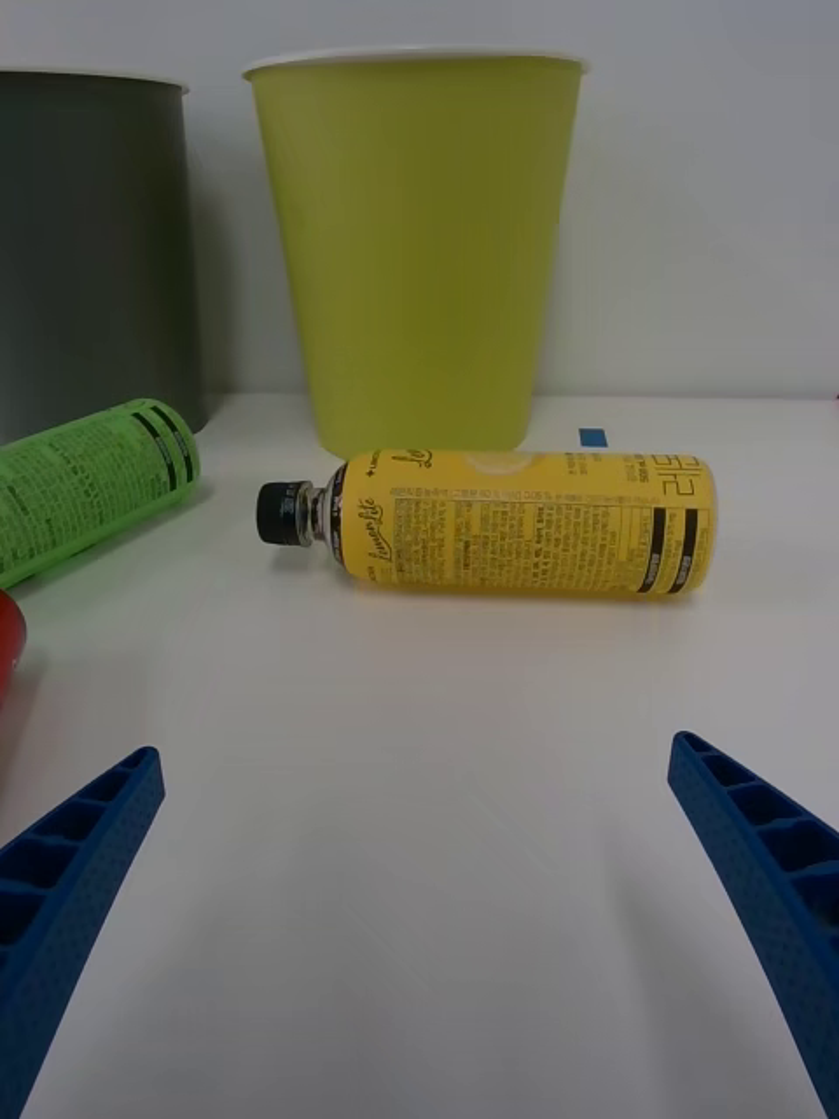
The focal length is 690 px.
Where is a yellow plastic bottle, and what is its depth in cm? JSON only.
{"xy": [516, 520], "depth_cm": 29.5}
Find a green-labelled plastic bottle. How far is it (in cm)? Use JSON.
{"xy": [84, 476], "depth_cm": 34.6}
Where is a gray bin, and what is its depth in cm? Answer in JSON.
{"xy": [88, 245], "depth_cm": 41.8}
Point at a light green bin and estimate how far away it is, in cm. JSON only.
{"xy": [415, 245], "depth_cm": 38.4}
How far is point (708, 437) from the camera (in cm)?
50.8
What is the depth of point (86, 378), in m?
0.46
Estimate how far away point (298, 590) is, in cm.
33.7
